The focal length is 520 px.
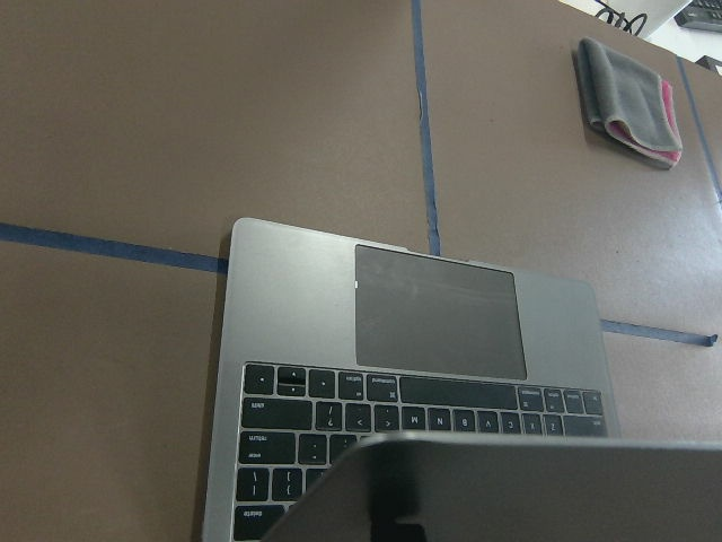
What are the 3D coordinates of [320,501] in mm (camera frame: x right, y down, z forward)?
(-10, 56, 129)

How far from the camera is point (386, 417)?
0.328 meters

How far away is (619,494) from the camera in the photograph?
0.486ft

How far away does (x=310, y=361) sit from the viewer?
12.62 inches

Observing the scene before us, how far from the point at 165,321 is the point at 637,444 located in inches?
9.94

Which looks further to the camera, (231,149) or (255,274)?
(231,149)

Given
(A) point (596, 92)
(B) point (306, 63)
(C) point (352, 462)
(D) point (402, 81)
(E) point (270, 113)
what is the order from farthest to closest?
(A) point (596, 92) → (D) point (402, 81) → (B) point (306, 63) → (E) point (270, 113) → (C) point (352, 462)

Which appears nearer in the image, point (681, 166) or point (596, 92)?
point (596, 92)

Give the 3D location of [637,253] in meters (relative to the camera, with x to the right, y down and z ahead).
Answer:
(0.267, -0.020, 0.506)

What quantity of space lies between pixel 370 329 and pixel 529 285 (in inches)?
5.96

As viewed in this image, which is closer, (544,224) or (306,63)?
(306,63)

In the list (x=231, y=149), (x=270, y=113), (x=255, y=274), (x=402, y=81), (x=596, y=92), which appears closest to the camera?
(x=255, y=274)

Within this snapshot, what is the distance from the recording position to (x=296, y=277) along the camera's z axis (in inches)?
13.28

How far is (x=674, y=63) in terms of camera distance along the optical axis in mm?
688

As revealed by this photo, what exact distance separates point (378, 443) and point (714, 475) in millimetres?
104

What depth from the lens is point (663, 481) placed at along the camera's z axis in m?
0.143

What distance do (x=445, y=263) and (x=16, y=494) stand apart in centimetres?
29.2

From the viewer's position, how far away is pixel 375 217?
15.41 inches

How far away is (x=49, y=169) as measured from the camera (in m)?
0.306

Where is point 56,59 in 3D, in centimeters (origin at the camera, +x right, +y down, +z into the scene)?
(-19.4, -13.7, 33.3)

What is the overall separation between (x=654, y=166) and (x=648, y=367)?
0.246 metres

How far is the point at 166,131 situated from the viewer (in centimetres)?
34.6

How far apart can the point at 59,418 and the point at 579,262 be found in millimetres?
410
